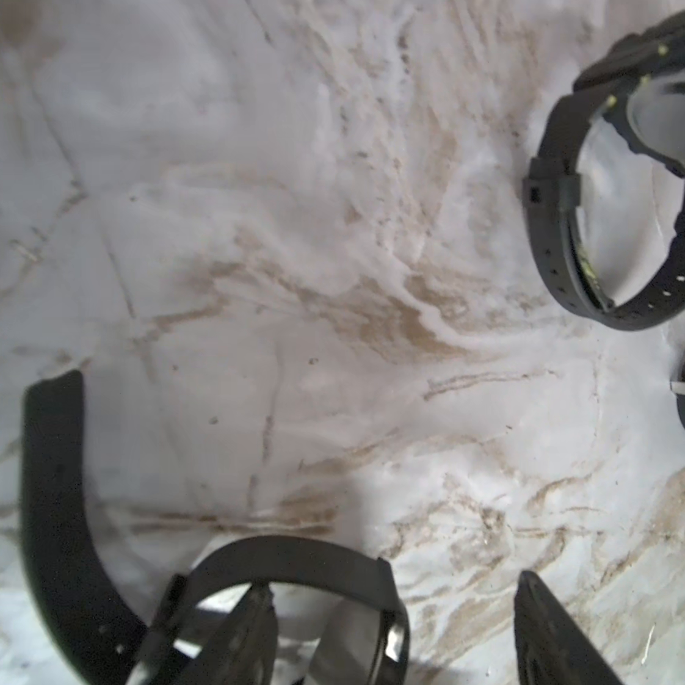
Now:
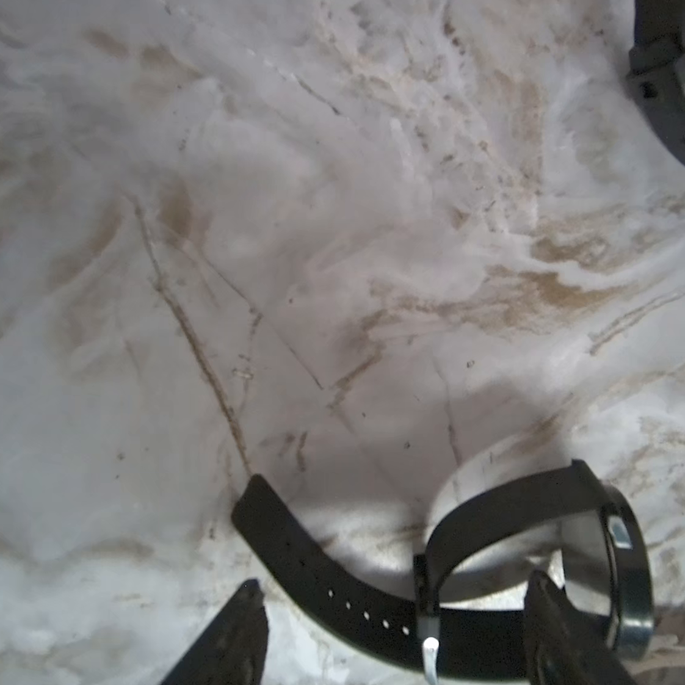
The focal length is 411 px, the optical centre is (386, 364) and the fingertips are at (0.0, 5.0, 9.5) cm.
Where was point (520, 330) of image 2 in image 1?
[371, 349]
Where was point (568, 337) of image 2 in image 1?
[410, 375]
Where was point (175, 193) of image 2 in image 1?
out of view
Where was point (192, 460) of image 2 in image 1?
out of view
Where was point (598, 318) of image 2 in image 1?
[440, 369]
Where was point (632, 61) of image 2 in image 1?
[531, 167]
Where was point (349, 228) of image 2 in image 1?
[236, 161]
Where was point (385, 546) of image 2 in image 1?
[142, 530]
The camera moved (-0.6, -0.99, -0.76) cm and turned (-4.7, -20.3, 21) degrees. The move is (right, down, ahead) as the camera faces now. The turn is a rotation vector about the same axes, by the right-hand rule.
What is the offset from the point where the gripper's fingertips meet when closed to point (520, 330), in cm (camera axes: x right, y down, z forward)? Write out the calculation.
In image 1: (371, 349)
Lens distortion: small
Without the rotation = (371, 349) rotated by (4.7, 20.3, -21) degrees = (507, 293)
Shift in y = 293 - 330 = -37 px
Pixels from centre = 293 - 364 = -71 px
Depth = (focal length · move down - pixels from centre · move ahead) / shift = (411 · (-0.99) - (-71) · (-0.76)) / (-37) = (-406.89 - 53.96) / (-37) = -460.85 / (-37) = 12.5 cm
Right of the camera = (x - centre x) · depth / focal length = (520 - 386) · 12.5 / 411 = 4.1 cm
Down from the camera = (y - centre y) · depth / focal length = (330 - 364) · 12.5 / 411 = -1.0 cm
From the fingertips = (right, down, depth) - fingertips = (4.1, -1.0, 12.5) - (0.0, 5.0, 9.5) = (4.1, -6.0, 3.0) cm
Between the fingers? no
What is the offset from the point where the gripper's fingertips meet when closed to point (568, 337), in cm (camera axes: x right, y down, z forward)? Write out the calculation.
In image 1: (410, 375)
Lens distortion: small, but non-square pixels can throw off triangulation
Estimated depth ≈ 12.1 cm
Right of the camera = (x - centre x) · depth / focal length = (568 - 386) · 12.1 / 411 = 5.4 cm
Down from the camera = (y - centre y) · depth / focal length = (337 - 364) · 12.1 / 411 = -0.8 cm
From the fingertips = (right, down, depth) - fingertips = (5.4, -0.8, 12.1) - (0.0, 5.0, 9.5) = (5.4, -5.8, 2.6) cm
Between the fingers? no
